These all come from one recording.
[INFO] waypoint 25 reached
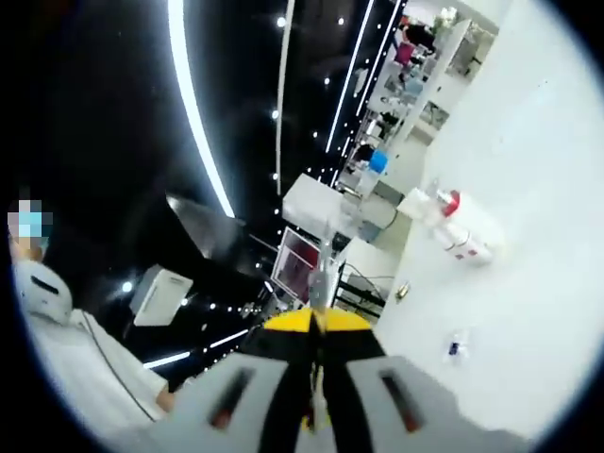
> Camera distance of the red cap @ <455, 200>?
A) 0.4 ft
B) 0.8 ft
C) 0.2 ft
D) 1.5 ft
B
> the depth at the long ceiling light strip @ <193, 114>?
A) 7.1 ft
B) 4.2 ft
B
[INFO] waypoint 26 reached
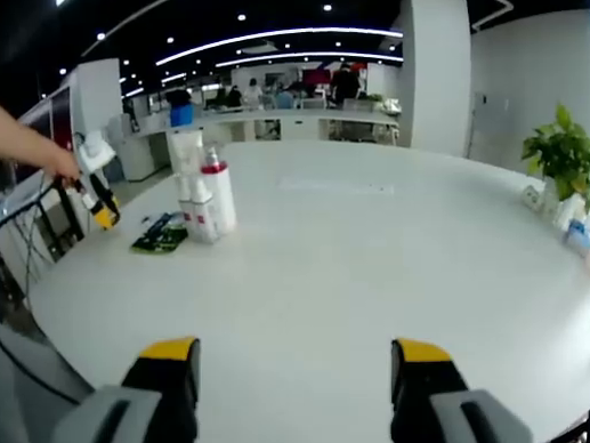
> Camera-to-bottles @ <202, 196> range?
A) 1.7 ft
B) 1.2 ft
B
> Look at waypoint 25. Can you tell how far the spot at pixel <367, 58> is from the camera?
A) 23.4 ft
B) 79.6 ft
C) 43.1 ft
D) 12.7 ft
D
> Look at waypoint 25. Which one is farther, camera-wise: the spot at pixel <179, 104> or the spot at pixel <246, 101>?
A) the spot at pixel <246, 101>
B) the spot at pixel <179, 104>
A
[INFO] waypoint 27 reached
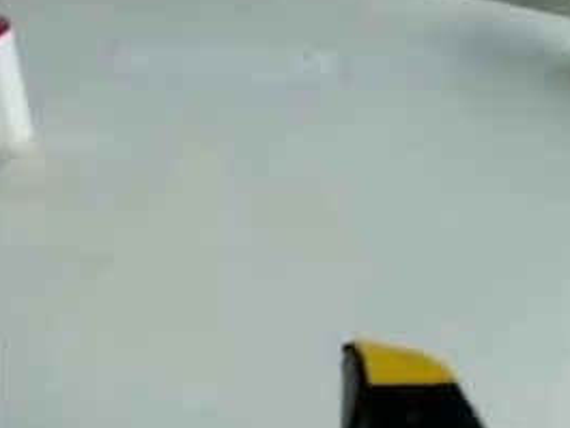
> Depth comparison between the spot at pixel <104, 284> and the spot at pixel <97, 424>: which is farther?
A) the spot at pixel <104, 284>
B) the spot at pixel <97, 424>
A
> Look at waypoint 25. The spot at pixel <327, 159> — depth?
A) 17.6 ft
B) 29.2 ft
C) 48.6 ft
A
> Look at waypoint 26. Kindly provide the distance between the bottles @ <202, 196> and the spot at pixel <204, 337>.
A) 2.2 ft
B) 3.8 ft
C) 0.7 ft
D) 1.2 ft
C
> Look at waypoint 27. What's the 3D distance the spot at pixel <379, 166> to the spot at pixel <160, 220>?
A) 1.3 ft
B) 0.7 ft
B
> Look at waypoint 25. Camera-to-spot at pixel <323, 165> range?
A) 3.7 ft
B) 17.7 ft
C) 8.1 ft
B
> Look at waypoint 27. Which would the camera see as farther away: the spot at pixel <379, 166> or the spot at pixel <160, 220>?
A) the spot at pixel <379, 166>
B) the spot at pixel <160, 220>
A
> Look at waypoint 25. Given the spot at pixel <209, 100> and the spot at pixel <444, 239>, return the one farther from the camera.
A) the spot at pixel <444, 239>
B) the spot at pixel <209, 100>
B
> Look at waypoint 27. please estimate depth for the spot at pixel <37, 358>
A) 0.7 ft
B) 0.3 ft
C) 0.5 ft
A
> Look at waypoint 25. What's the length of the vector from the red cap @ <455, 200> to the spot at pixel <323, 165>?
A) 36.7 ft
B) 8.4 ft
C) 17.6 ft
C
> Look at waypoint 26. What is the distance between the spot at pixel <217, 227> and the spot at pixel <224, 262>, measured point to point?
0.2 ft
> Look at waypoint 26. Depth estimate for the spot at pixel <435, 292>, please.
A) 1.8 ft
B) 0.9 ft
B
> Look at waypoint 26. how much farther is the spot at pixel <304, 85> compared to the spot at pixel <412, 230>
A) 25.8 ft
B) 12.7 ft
B
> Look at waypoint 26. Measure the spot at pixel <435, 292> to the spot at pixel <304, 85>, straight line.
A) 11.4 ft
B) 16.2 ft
B
